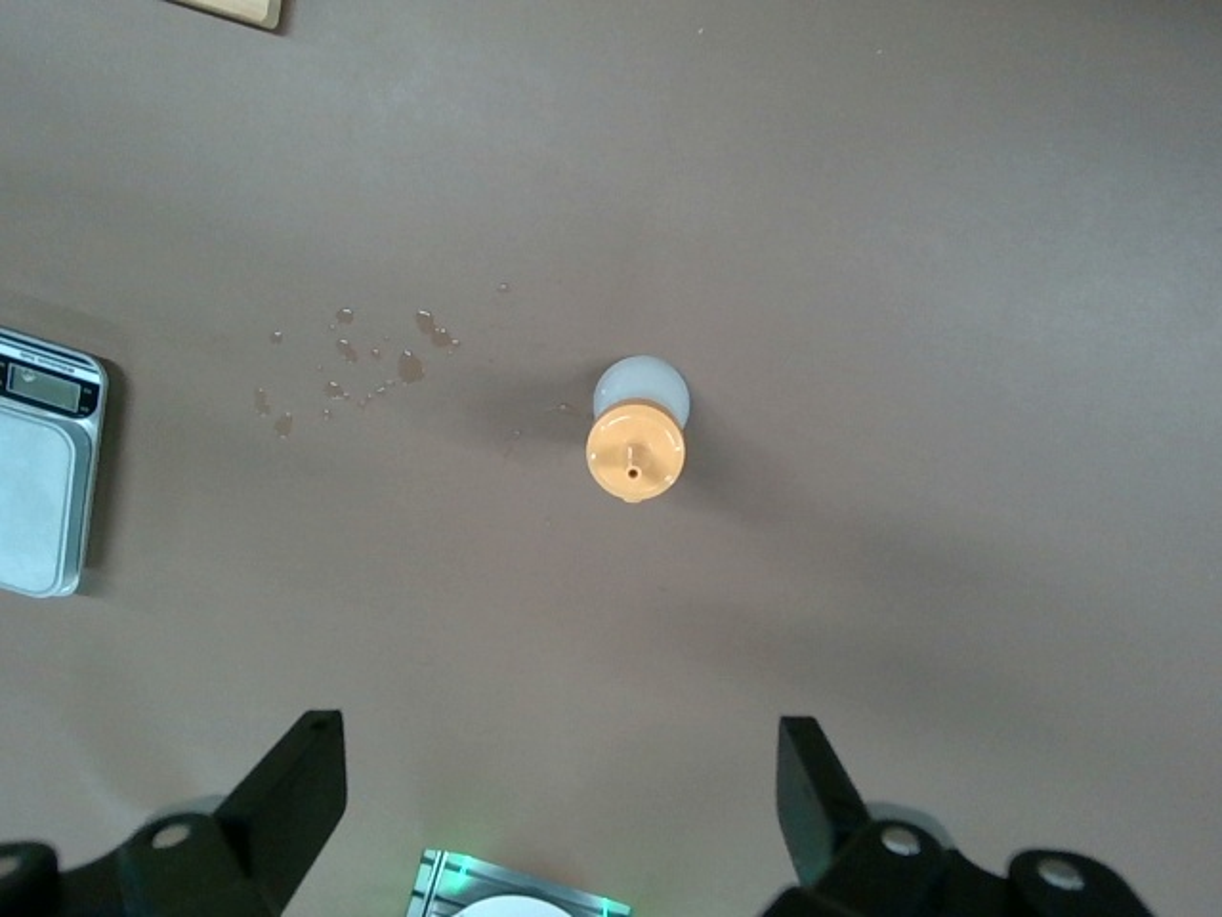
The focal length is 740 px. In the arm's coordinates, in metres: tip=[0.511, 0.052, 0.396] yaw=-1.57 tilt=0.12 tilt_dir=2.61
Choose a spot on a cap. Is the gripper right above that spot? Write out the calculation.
Cap: at (632, 457)
Where the gripper would land: (618, 476)
Error right in the image ≈ 0.008 m
Error up in the image ≈ 0.010 m
Image right, in the arm's axes = (cos(yaw), sin(yaw)) = (cos(-1.57), sin(-1.57)) = (0.001, -1.000)
Image up, in the arm's axes = (-sin(yaw), cos(yaw)) = (1.000, 0.001)
Move = error right * image right + error up * image up = 0.008 * (0.001, -1.000) + 0.010 * (1.000, 0.001) = (0.010, -0.008) m
Goal = tip + move = (0.511, 0.052) + (0.010, -0.008) = (0.521, 0.044) m
Length of the move = sqrt(0.010^2 + (-0.008)^2) = 0.013 m
Lined up (within 0.02 m)? 0.013 < 0.02, so yes
